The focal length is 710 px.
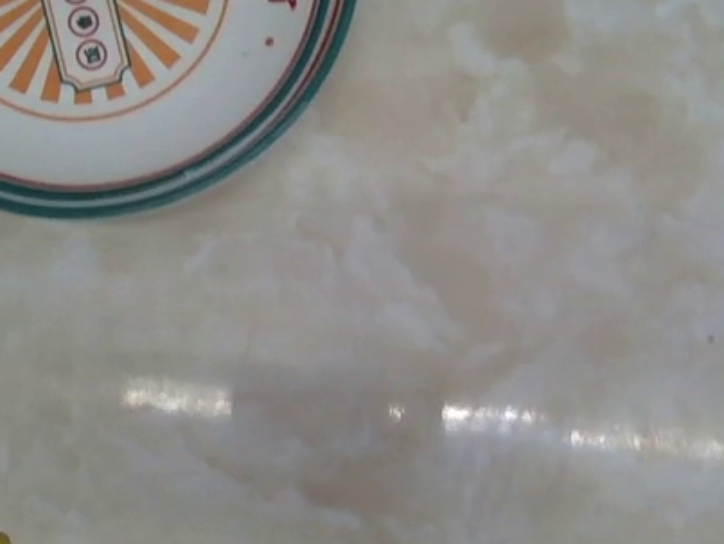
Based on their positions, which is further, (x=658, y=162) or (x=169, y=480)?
(x=658, y=162)

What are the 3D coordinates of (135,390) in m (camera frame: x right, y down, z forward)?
(-0.088, 0.046, 0.272)

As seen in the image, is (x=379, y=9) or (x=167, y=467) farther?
(x=379, y=9)

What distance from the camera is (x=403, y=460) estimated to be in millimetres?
273

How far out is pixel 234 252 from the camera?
0.279 m

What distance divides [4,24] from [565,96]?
0.217 metres

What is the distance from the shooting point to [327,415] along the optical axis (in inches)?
10.77

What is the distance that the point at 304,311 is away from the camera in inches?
10.92

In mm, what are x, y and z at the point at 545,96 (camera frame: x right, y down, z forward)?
(74, -71, 290)

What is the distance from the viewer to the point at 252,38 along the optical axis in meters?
0.267

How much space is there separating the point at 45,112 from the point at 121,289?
0.233 feet

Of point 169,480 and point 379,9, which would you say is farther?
point 379,9

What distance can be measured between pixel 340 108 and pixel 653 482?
19.4cm

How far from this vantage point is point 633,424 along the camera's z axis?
10.94 inches

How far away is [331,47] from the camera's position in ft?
0.847

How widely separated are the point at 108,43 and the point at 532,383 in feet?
0.681

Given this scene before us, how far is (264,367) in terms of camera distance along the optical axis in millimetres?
275

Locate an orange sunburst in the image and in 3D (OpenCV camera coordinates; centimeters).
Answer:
(139, 15), at (-8.4, -9.6, 27.0)
